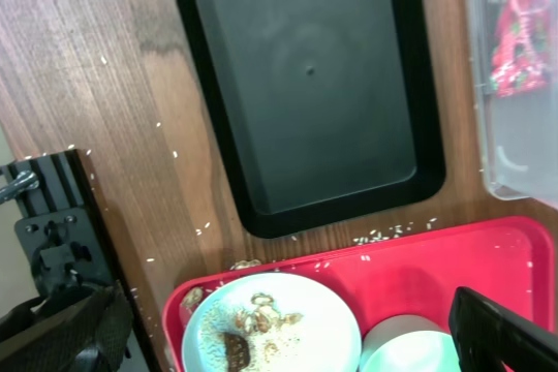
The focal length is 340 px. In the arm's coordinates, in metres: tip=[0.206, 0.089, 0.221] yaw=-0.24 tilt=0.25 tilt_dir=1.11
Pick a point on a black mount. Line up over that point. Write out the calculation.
Black mount: at (57, 227)
Where the gripper would land: (275, 170)
Offset right in the picture ≈ -0.203 m
Offset up in the picture ≈ -0.052 m
Picture right, in the arm's axes = (cos(yaw), sin(yaw)) = (cos(-0.24), sin(-0.24)) = (0.971, -0.238)
Picture up, in the arm's axes = (-sin(yaw), cos(yaw)) = (0.238, 0.971)
Move = offset right * picture right + offset up * picture up = -0.203 * (0.971, -0.238) + (-0.052) * (0.238, 0.971) = (-0.209, -0.002) m
Target = tip + move = (0.206, 0.089) + (-0.209, -0.002) = (-0.003, 0.087) m
Distance to move = sqrt((-0.209)^2 + (-0.002)^2) = 0.209 m
Lined up before moving (within 0.02 m)? 0.209 >= 0.02, so no
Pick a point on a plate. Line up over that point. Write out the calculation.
Plate: at (269, 331)
Where the gripper would land: (275, 170)
Offset right in the picture ≈ -0.006 m
Offset up in the picture ≈ -0.170 m
Picture right, in the arm's axes = (cos(yaw), sin(yaw)) = (cos(-0.24), sin(-0.24)) = (0.971, -0.238)
Picture up, in the arm's axes = (-sin(yaw), cos(yaw)) = (0.238, 0.971)
Move = offset right * picture right + offset up * picture up = -0.006 * (0.971, -0.238) + (-0.170) * (0.238, 0.971) = (-0.046, -0.164) m
Target = tip + move = (0.206, 0.089) + (-0.046, -0.164) = (0.160, -0.075) m
Distance to move = sqrt((-0.046)^2 + (-0.164)^2) = 0.170 m
Lined up before moving (within 0.02 m)? 0.170 >= 0.02, so no
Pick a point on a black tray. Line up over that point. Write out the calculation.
Black tray: at (310, 103)
Where the gripper would land: (275, 170)
Offset right in the picture ≈ 0.033 m
Offset up in the picture ≈ 0.065 m
Picture right, in the arm's axes = (cos(yaw), sin(yaw)) = (cos(-0.24), sin(-0.24)) = (0.971, -0.238)
Picture up, in the arm's axes = (-sin(yaw), cos(yaw)) = (0.238, 0.971)
Move = offset right * picture right + offset up * picture up = 0.033 * (0.971, -0.238) + 0.065 * (0.238, 0.971) = (0.048, 0.055) m
Target = tip + move = (0.206, 0.089) + (0.048, 0.055) = (0.254, 0.144) m
Distance to move = sqrt(0.048^2 + 0.055^2) = 0.073 m
Lined up before moving (within 0.02 m)? 0.073 >= 0.02, so no
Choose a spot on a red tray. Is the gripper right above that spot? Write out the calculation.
Red tray: at (455, 257)
Where the gripper would land: (275, 170)
Offset right in the picture ≈ 0.193 m
Offset up in the picture ≈ -0.093 m
Picture right, in the arm's axes = (cos(yaw), sin(yaw)) = (cos(-0.24), sin(-0.24)) = (0.971, -0.238)
Picture up, in the arm's axes = (-sin(yaw), cos(yaw)) = (0.238, 0.971)
Move = offset right * picture right + offset up * picture up = 0.193 * (0.971, -0.238) + (-0.093) * (0.238, 0.971) = (0.165, -0.136) m
Target = tip + move = (0.206, 0.089) + (0.165, -0.136) = (0.371, -0.047) m
Distance to move = sqrt(0.165^2 + (-0.136)^2) = 0.214 m
Lined up (within 0.02 m)? 0.214 >= 0.02, so no
